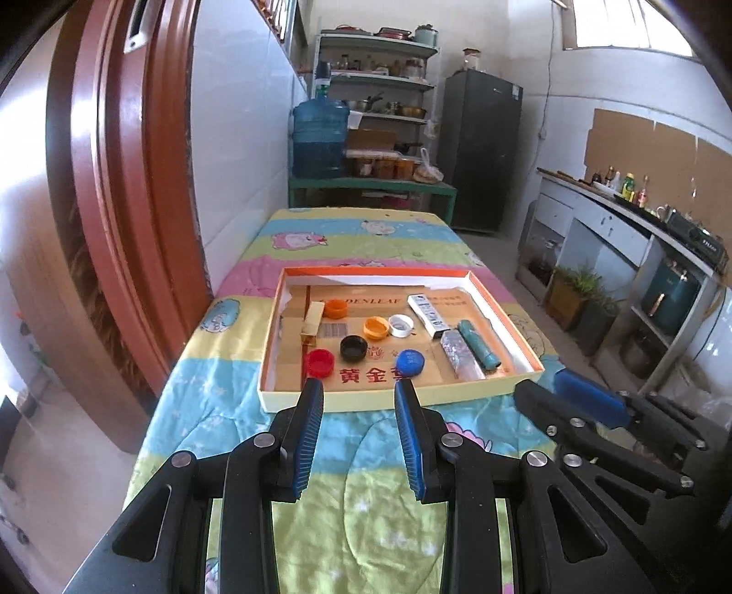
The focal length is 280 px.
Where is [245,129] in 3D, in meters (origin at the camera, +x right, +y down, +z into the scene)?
(-0.242, -0.384, 0.465)

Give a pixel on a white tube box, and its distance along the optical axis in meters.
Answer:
(428, 310), 0.368 meters

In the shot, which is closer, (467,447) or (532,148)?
(467,447)

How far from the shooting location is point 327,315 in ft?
1.168

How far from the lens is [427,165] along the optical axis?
123.8 cm

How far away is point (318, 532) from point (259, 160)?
75.3 centimetres

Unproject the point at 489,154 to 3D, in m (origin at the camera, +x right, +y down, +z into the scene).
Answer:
(1.091, -1.347, 1.937)

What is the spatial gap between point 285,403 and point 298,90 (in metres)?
1.535

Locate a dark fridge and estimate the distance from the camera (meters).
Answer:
[480,151], 1.920 meters

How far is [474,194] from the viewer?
2160 mm

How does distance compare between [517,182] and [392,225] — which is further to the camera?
[517,182]

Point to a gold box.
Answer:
(313, 322)

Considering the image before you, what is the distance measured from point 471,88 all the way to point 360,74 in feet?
2.889

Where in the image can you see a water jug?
(320, 139)

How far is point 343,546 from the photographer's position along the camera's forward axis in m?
0.154

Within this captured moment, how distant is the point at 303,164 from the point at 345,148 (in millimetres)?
216

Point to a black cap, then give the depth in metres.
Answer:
(353, 346), 0.312 metres

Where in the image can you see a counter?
(631, 214)

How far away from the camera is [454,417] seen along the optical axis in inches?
9.94

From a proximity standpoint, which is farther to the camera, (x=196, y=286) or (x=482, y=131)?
(x=482, y=131)

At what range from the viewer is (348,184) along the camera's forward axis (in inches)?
47.74

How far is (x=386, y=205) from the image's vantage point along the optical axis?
1.946m

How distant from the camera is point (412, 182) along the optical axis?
49.83 inches
